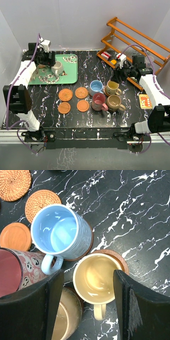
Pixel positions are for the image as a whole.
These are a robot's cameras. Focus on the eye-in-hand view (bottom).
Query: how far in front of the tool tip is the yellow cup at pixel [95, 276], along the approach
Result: For the fingertips to be even with the yellow cup at pixel [95, 276], the arm must advance 8.0 cm.
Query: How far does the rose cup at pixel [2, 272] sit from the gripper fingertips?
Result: The rose cup at pixel [2, 272] sits 20.0 cm from the gripper's fingertips.
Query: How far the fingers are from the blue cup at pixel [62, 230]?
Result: The gap from the gripper tips to the blue cup at pixel [62, 230] is around 20.4 cm.
